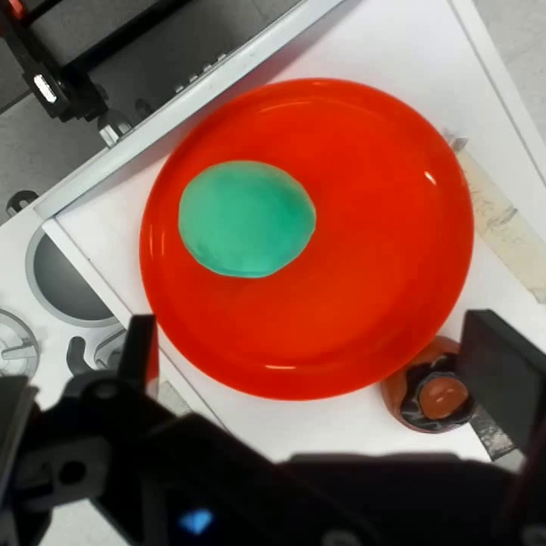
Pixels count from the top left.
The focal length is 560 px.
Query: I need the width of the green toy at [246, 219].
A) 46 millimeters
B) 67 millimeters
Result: B
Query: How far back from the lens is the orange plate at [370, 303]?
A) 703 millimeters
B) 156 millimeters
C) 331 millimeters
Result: C
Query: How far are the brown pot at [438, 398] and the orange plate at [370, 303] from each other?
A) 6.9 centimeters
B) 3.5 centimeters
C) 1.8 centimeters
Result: A
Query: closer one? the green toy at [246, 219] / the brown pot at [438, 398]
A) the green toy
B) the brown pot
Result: A
